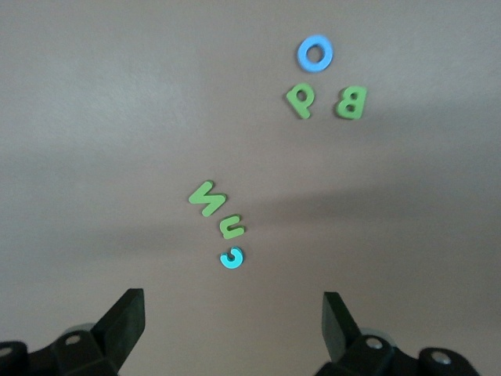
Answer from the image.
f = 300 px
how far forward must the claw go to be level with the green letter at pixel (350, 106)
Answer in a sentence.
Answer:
For the fingertips to be even with the green letter at pixel (350, 106), the arm must advance 0.162 m.
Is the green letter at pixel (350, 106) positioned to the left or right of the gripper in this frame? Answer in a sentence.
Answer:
To center on the green letter at pixel (350, 106), the arm must translate right.
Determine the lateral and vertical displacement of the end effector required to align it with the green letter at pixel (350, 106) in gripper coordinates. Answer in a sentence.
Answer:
In the end effector's frame, pointing the fingers straight at the green letter at pixel (350, 106) calls for a shift of 0.111 m right and 0.137 m up.
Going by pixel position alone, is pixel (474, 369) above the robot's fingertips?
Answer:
No.
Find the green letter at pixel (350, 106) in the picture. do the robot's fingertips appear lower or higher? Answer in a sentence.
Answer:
In the picture, the robot's fingertips appear lower than the green letter at pixel (350, 106).
